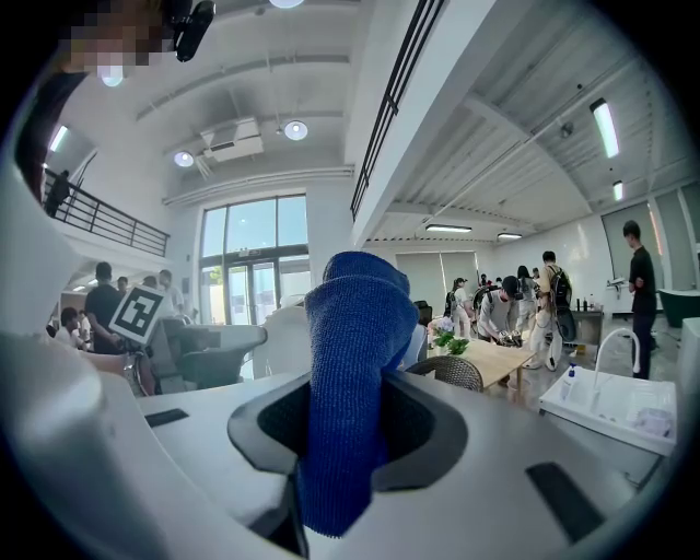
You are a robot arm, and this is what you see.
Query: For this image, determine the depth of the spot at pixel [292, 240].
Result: 448.3 centimeters
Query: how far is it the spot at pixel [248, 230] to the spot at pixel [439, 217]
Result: 498.3 centimeters
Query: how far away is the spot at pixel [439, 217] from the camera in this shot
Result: 282.7 centimeters
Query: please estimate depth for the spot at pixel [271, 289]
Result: 429.7 centimeters
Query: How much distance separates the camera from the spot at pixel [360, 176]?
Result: 316.8 centimeters
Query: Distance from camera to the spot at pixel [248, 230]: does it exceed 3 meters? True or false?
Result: true
